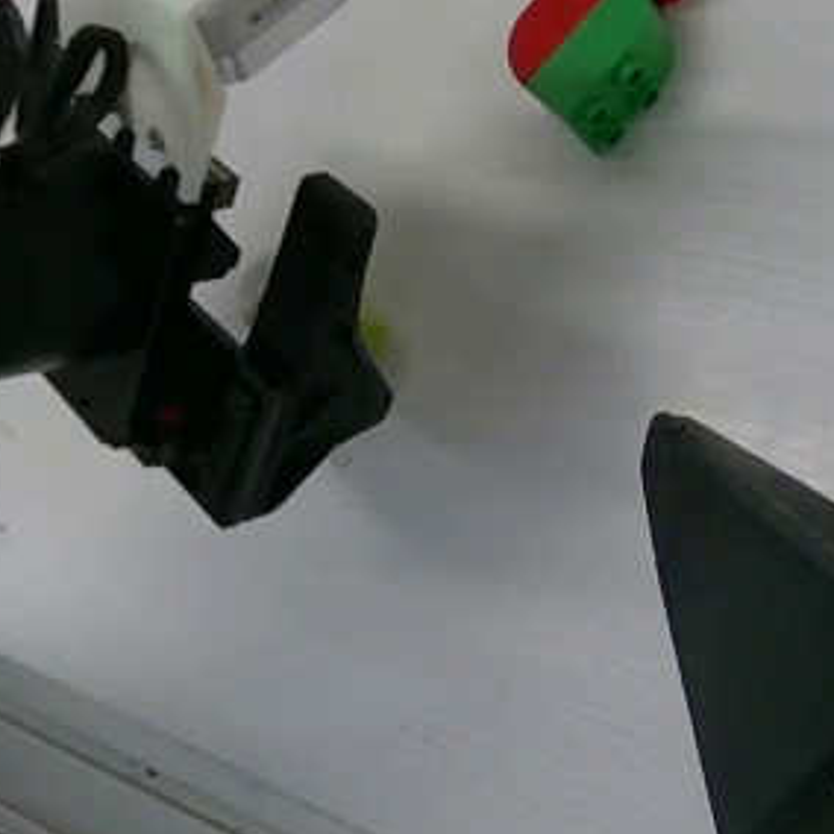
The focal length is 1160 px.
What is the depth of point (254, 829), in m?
0.380
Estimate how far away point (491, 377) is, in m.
0.373
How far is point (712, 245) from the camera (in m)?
0.348
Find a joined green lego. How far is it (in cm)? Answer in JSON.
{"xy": [606, 74], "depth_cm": 34.7}
